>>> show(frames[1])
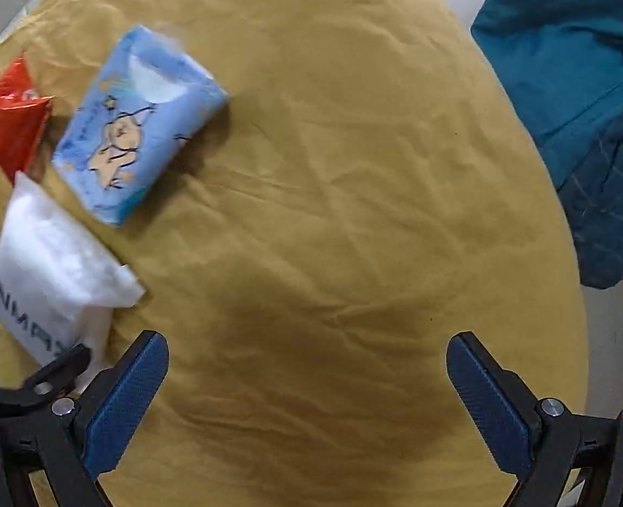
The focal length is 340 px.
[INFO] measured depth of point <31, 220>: 15.0 cm.
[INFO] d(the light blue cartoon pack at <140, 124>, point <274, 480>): 23.6 cm.
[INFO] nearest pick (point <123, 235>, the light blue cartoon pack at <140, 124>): The light blue cartoon pack at <140, 124>.
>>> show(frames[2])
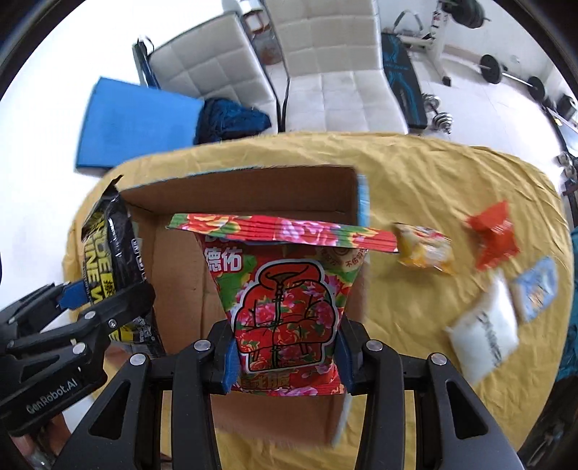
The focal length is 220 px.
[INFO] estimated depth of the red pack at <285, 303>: 8.6 cm.
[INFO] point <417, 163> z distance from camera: 26.1 cm.
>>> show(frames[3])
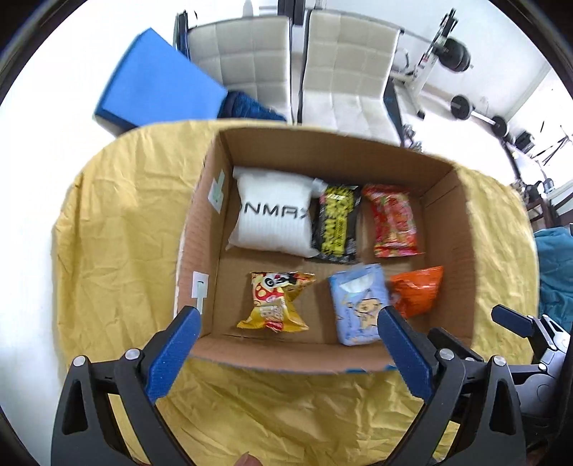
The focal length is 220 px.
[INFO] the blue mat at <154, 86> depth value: 37.7 cm.
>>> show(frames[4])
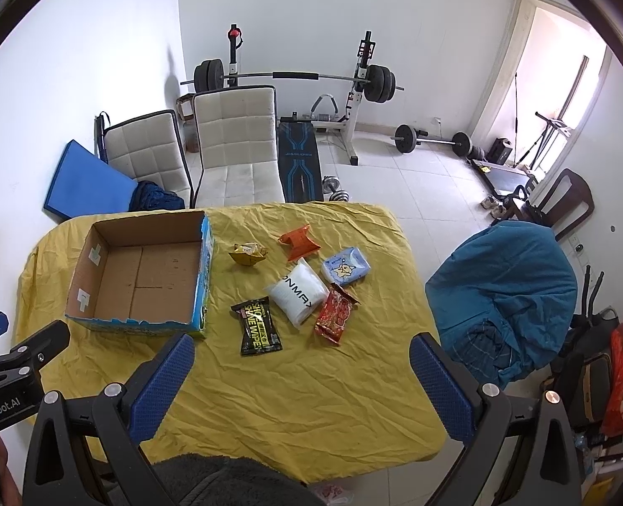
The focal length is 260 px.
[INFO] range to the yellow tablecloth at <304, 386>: 45.2 cm.
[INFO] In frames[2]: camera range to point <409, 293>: 24.9 cm.
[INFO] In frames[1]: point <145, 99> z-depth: 14.0 cm.
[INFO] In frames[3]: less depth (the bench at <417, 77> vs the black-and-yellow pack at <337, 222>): The black-and-yellow pack.
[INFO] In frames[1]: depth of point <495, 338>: 17.2 cm.
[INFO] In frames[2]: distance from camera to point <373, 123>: 60.4 cm.
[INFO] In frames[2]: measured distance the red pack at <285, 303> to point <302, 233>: 3.1 cm.
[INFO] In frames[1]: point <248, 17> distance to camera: 15.3 cm.
